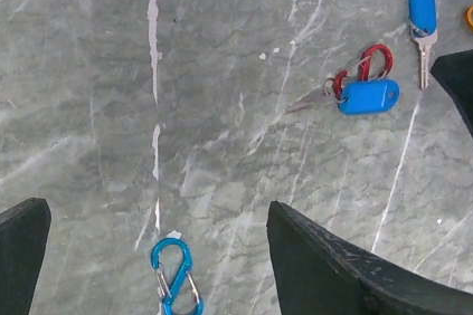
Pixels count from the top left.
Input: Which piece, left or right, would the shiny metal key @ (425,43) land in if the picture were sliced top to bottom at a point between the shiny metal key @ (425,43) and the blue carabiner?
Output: right
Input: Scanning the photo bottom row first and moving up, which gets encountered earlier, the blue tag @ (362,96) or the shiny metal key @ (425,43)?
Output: the blue tag
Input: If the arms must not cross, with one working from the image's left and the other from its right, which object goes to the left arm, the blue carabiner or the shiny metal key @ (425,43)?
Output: the blue carabiner
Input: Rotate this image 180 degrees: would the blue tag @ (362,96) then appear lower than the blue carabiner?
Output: yes
